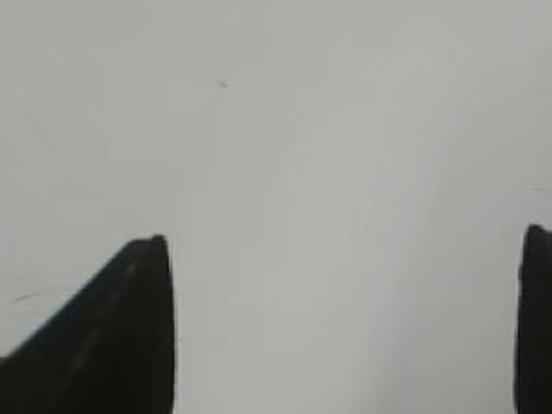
Depth to the surface at (198, 198), please.
Answer: 383mm.
Camera-wise, the surface at (450, 287) or the surface at (533, 314), which is closer?
Answer: The surface at (533, 314).
please estimate depth for the surface at (213, 200)
Answer: 382mm.
